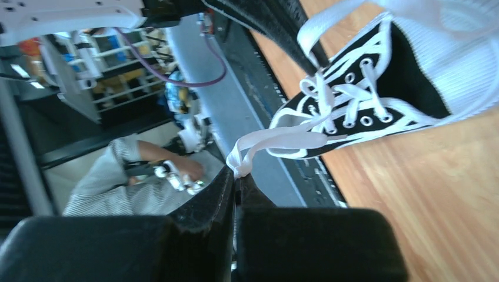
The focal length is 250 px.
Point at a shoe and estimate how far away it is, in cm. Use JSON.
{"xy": [411, 79], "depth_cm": 16.5}
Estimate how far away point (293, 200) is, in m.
0.53
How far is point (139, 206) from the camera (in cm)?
98.2
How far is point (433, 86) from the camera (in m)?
0.15
